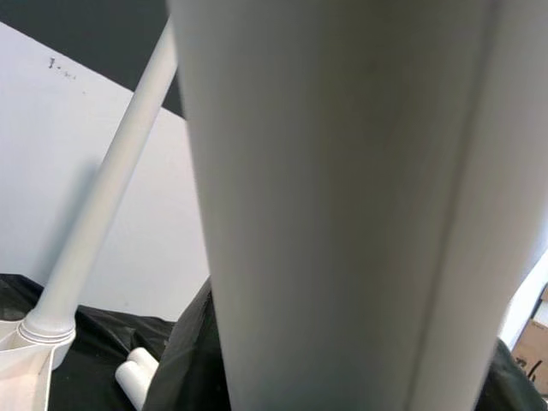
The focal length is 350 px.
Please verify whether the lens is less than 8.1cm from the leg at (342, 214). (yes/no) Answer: yes
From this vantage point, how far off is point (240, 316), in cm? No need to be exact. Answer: 6
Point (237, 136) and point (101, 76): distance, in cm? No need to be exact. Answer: 54
